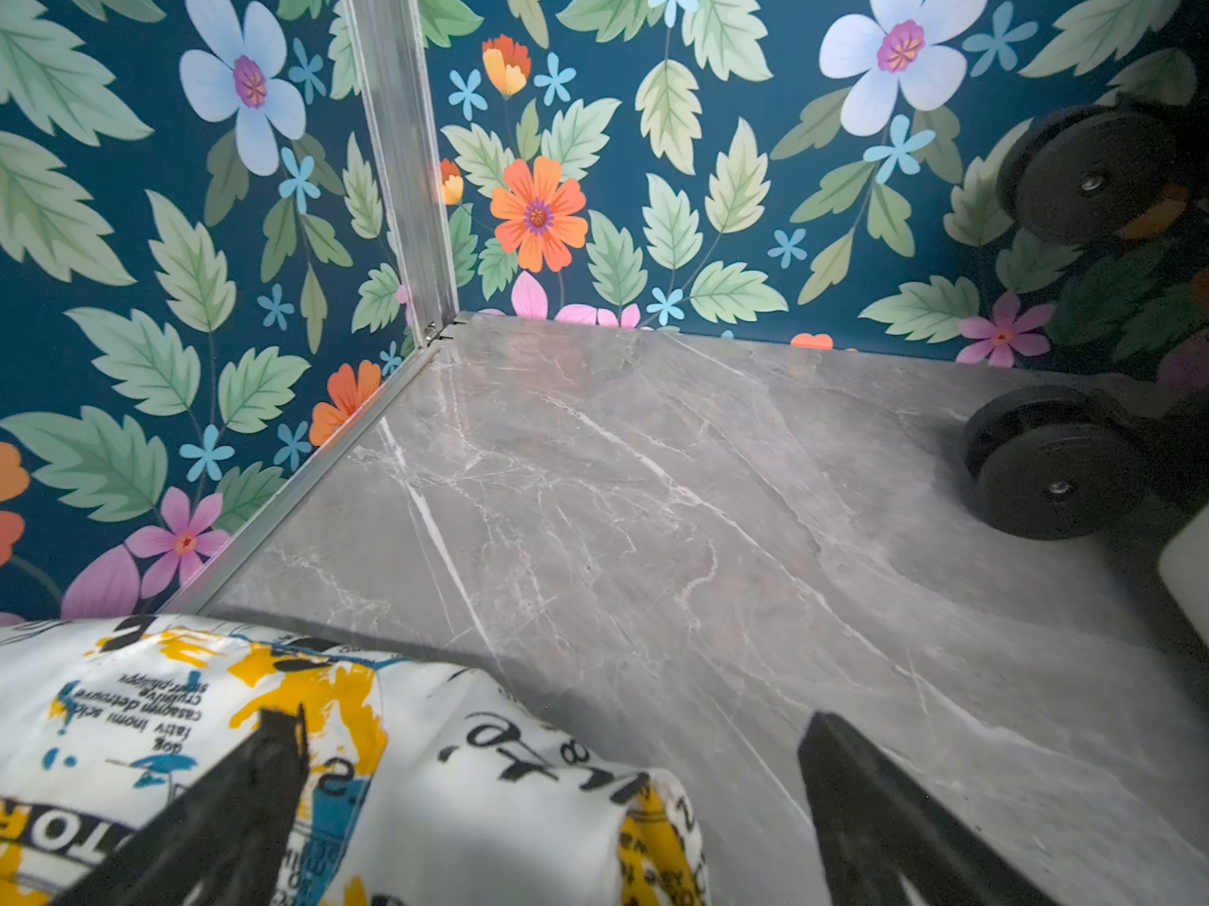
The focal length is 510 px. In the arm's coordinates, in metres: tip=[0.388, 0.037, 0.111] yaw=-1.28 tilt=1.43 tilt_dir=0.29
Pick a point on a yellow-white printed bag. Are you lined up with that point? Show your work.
Yellow-white printed bag: at (92, 744)
Where the gripper would land if lowered vertically: below the image
Error right in the image ≈ -0.147 m
Error up in the image ≈ 0.036 m
Image right, in the arm's axes = (cos(yaw), sin(yaw)) = (cos(-1.28), sin(-1.28)) = (0.287, -0.958)
Image up, in the arm's axes = (-sin(yaw), cos(yaw)) = (0.958, 0.287)
Move = error right × image right + error up × image up = -0.147 × (0.287, -0.958) + 0.036 × (0.958, 0.287) = (-0.008, 0.151) m
New position = tip + move = (0.388, 0.037) + (-0.008, 0.151) = (0.380, 0.188) m
Length of the move = √((-0.008)² + 0.151²) = 0.151 m
Lined up (within 0.02 m)? 0.151 ≥ 0.02, so no
